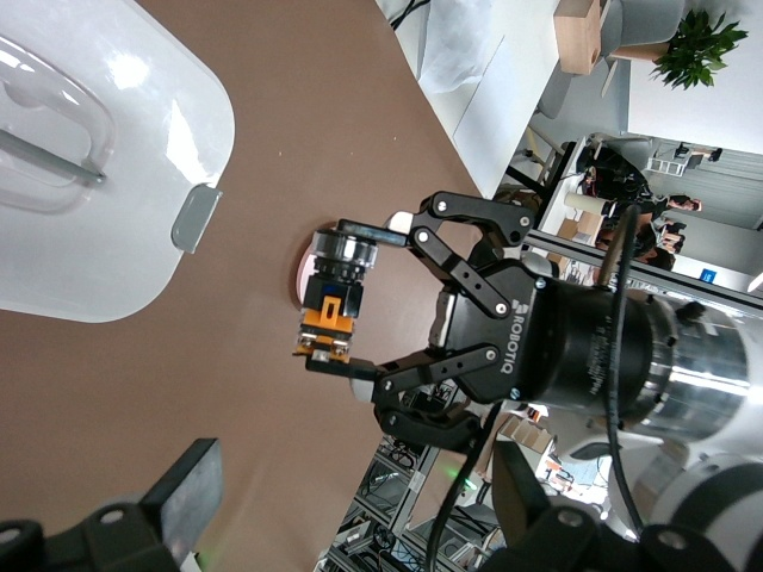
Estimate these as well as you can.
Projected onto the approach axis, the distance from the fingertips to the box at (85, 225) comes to 0.189 metres.
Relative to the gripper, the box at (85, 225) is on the left.
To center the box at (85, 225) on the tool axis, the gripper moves 0.216 metres to the left and 0.095 metres up.
